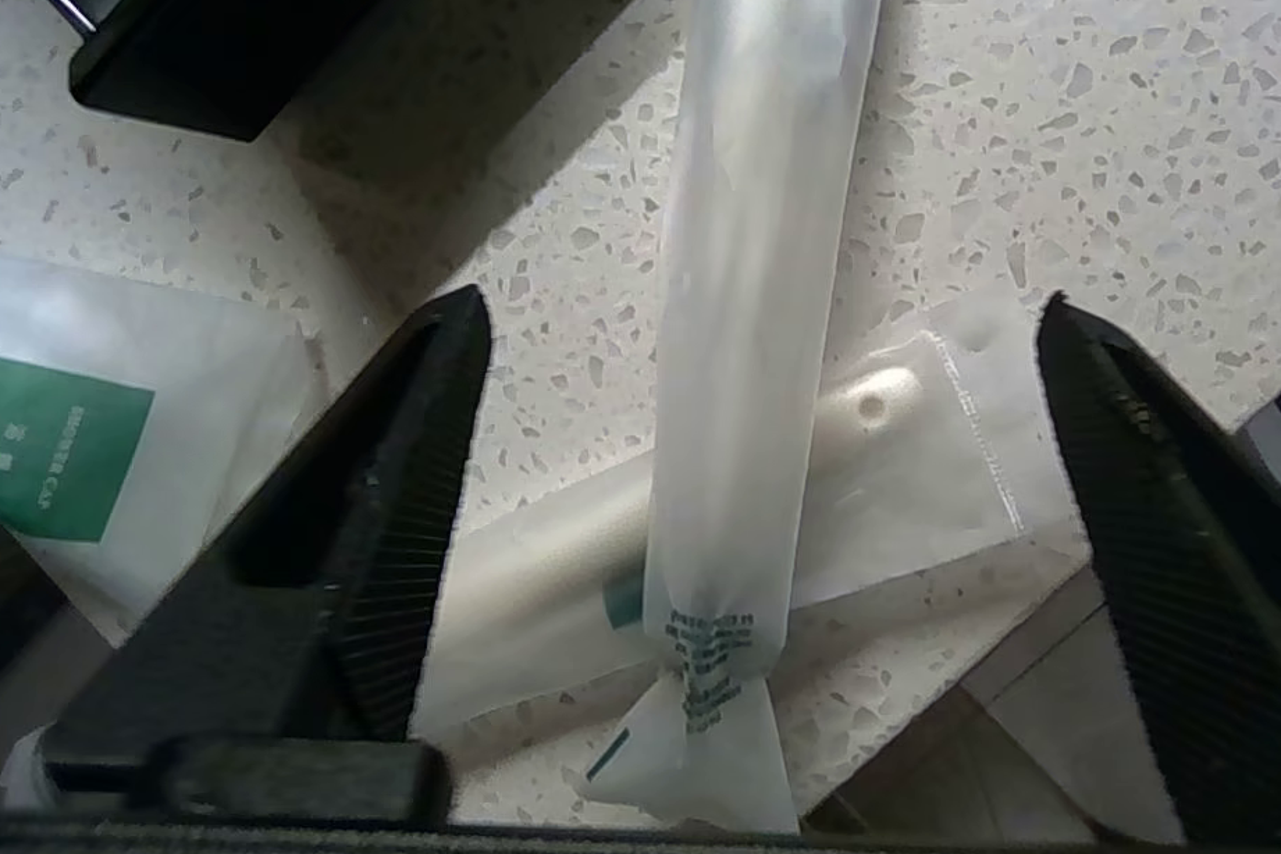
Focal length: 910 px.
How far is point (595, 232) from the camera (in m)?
0.173
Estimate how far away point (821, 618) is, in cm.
17.2
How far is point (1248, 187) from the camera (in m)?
0.157
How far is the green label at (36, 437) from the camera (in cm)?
15.0
